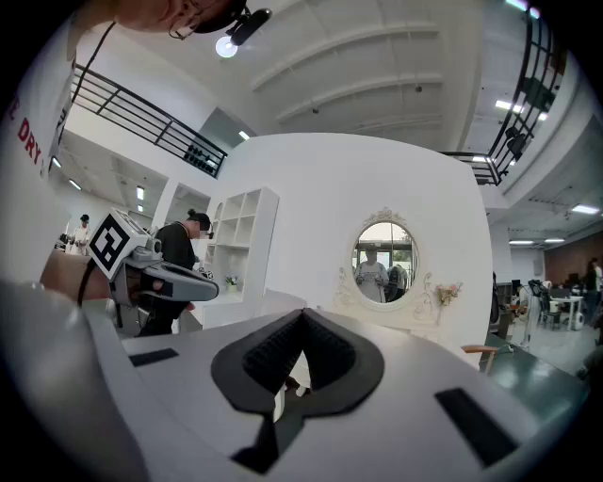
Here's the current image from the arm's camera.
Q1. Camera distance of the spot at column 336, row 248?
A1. 1.13 meters

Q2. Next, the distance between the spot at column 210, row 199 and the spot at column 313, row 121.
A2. 4.15 meters

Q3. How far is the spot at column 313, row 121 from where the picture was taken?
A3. 4.05 meters

